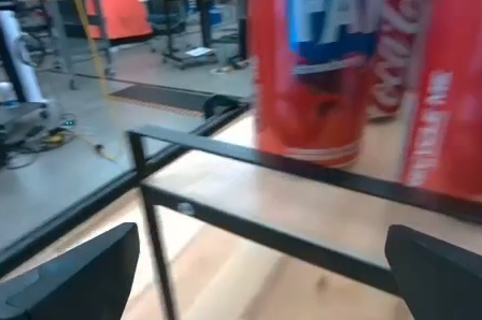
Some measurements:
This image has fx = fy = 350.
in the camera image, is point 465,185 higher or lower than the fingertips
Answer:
Higher
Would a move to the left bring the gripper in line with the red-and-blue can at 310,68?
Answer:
No
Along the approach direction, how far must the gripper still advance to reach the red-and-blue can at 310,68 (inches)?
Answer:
2.7
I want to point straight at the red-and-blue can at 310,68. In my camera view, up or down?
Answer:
up
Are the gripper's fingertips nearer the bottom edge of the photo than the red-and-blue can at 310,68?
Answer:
Yes
